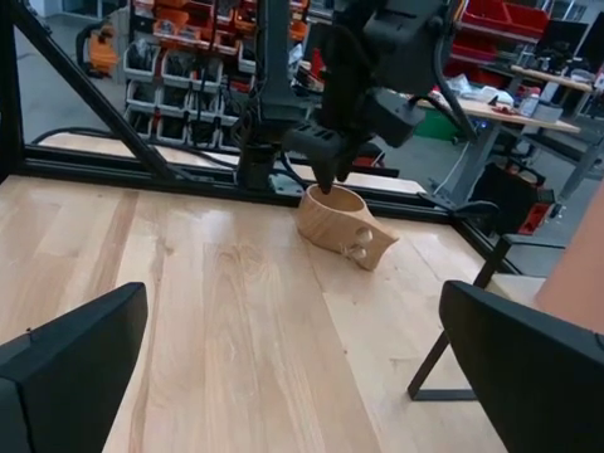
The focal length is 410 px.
How much is the width of the wooden mug? Roughly is fine.

87 mm, roughly.

Give me the longest visible dimension of the wooden mug. Roughly is fine.

About 133 mm, I think.

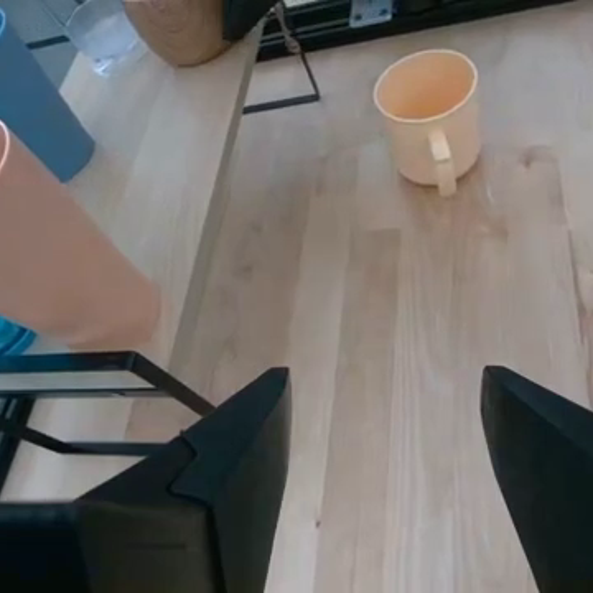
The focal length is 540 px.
How much is the width of the cup near [425, 98]? Roughly is fine.

77 mm, roughly.

Give me the longest visible dimension of the cup near [425, 98]. Roughly is fine.

About 114 mm, I think.

